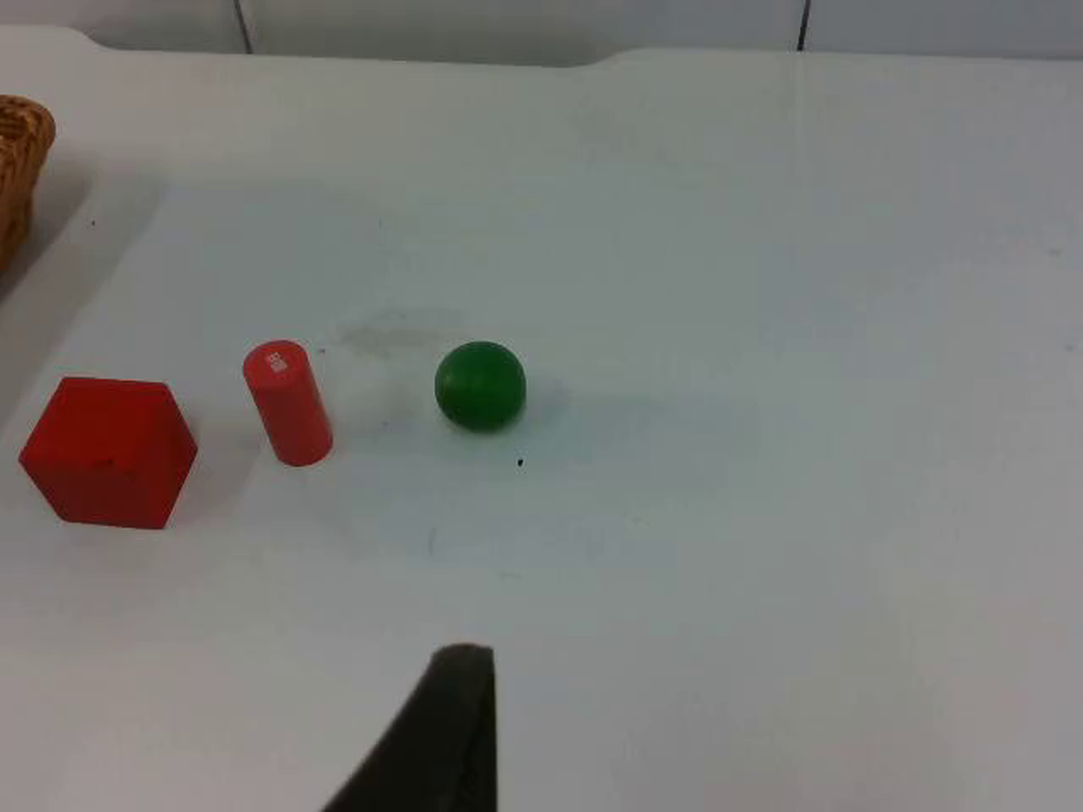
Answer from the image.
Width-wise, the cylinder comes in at 2.7 cm.
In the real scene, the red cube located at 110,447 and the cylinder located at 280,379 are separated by 7.5 cm, point to point.
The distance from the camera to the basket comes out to 55.5 cm.
